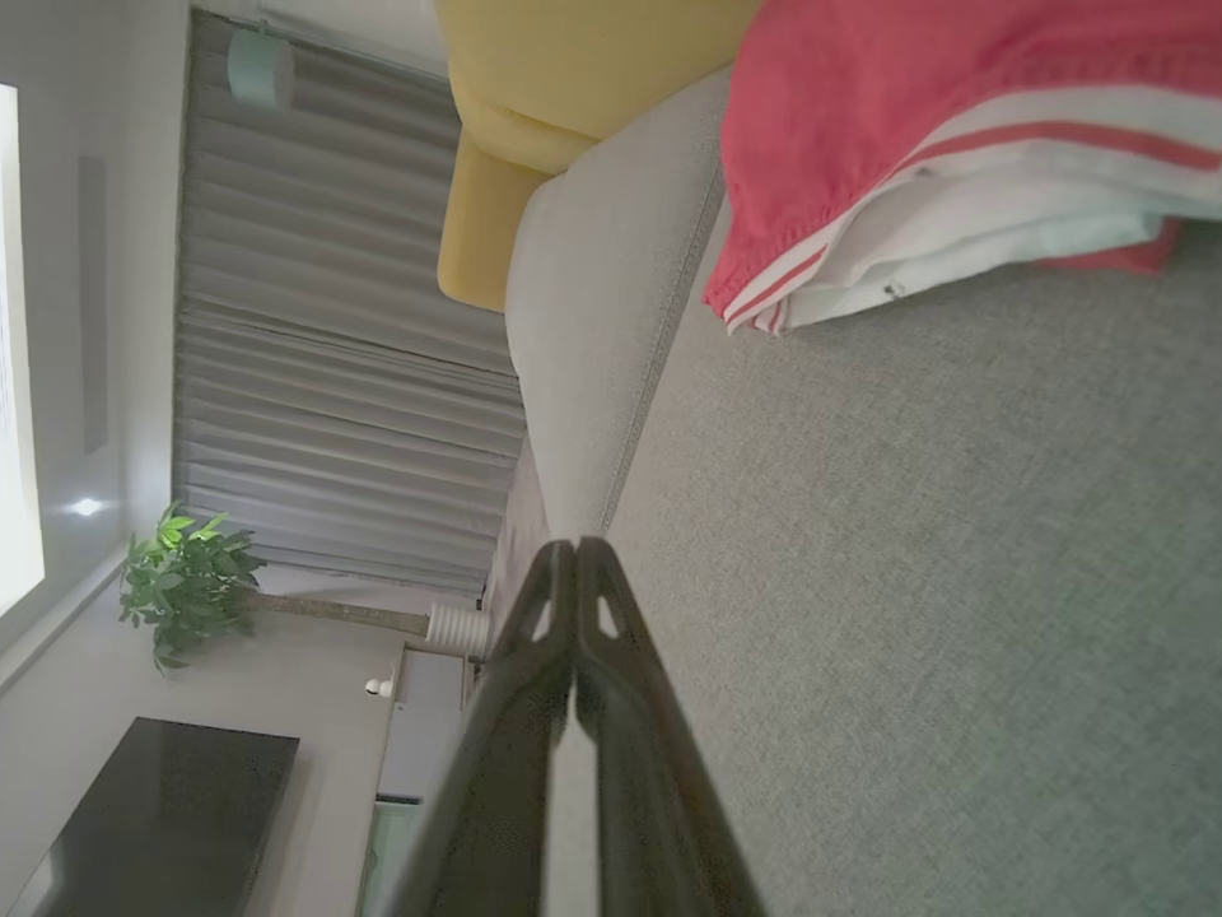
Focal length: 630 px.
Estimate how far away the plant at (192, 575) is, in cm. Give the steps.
Real size: about 75.1 cm
Edge pixels: (177, 667), (201, 525)
Size in the image = sqrt((201 - 177)^2 + (667 - 525)^2) = 144 px
Depth = focal length * real size / size in the image = 630 * 75.1 / 144 = 328.6 cm
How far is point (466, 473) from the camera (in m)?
4.013
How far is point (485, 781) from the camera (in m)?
0.063
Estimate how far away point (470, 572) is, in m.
4.336
